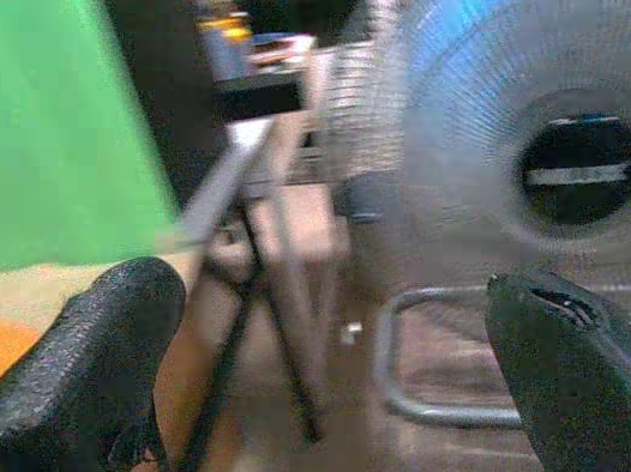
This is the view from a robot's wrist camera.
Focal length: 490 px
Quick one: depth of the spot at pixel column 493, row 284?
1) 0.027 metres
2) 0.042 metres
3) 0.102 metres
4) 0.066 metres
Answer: 3
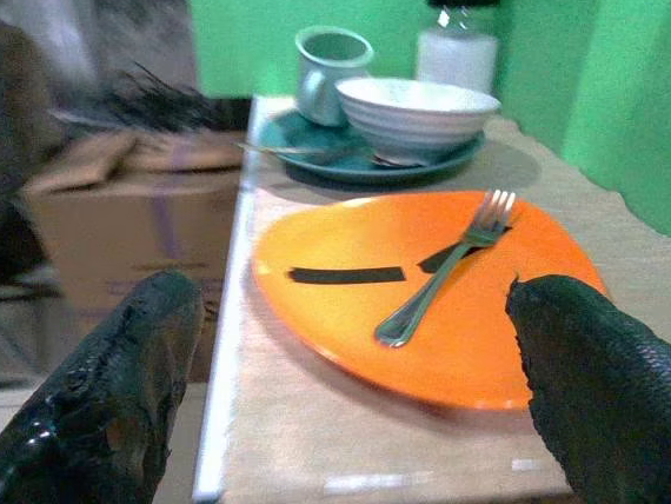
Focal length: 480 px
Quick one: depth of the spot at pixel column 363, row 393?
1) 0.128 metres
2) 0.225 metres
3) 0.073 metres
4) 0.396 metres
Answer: 2
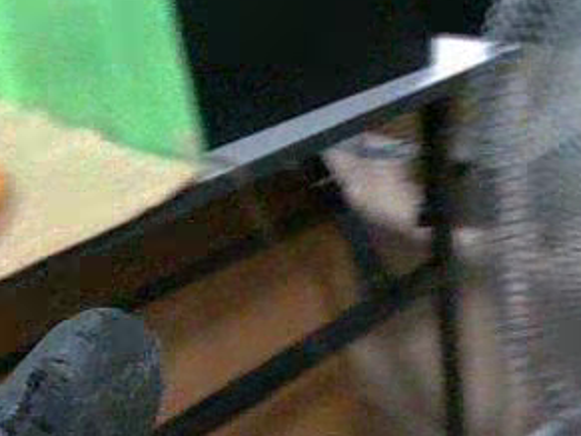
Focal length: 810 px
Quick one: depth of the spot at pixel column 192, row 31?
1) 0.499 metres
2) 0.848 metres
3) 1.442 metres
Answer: 1
